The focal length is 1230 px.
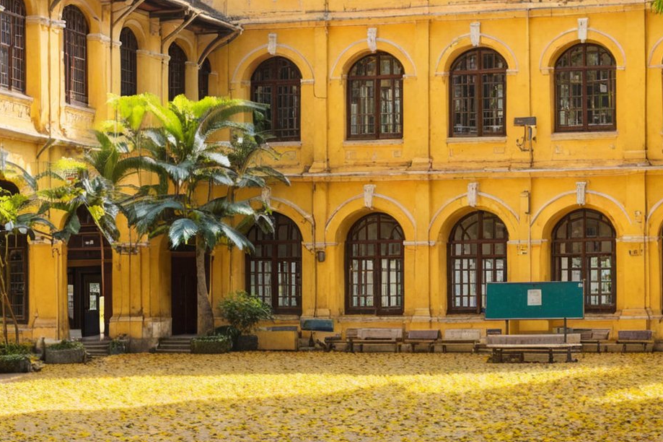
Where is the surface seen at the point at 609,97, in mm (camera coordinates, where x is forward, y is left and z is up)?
(26479, -5958, 2662)

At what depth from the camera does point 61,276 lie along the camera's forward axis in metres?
22.7

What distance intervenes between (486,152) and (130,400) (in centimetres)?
1311

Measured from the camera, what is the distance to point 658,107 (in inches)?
1026

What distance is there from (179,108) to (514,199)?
24.8 ft

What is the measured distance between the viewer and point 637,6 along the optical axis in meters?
26.0

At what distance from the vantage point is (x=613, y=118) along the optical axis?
26431mm

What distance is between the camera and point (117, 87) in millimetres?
24853

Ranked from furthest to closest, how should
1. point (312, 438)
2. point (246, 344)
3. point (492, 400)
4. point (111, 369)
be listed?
point (246, 344) → point (111, 369) → point (492, 400) → point (312, 438)

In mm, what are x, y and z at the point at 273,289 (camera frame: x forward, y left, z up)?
(27807, 1310, -1554)

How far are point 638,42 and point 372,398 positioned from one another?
1321 cm

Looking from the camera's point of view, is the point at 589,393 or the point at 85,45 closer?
the point at 589,393

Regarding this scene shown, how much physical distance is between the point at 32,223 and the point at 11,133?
2.13m

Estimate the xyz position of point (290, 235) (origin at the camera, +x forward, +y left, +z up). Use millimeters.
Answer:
(27738, 933, -329)

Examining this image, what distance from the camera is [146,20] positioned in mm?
25902

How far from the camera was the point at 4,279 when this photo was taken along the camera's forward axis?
1981cm

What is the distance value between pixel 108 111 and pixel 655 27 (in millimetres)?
11642

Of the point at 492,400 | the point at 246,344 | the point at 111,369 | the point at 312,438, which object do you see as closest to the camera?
the point at 312,438

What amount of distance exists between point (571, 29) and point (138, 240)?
402 inches

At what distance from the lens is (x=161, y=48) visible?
26.4 m

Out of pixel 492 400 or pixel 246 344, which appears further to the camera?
pixel 246 344

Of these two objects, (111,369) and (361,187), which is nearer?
(111,369)

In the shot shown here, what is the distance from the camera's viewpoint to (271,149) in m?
27.3
